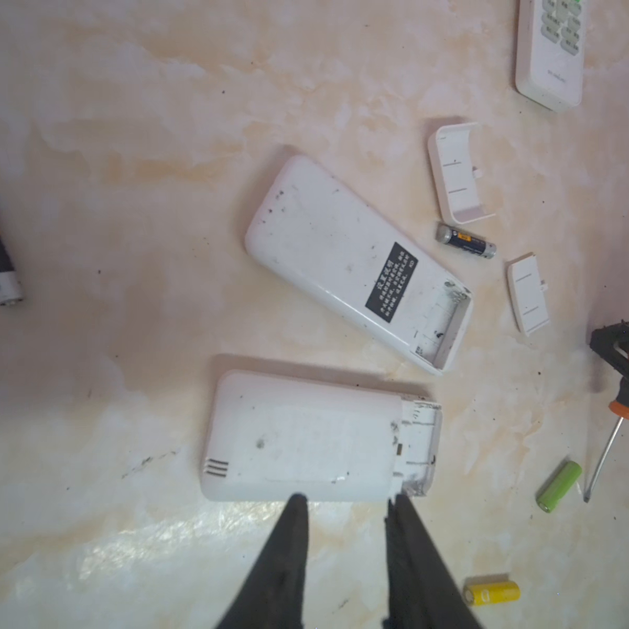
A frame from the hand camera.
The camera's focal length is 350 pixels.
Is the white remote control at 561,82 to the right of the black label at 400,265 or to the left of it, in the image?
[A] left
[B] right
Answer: B
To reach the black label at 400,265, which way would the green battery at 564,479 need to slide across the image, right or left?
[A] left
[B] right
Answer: A
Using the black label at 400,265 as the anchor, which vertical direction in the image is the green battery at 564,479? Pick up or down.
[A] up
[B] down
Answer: B
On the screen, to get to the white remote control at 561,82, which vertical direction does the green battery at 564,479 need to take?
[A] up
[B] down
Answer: A
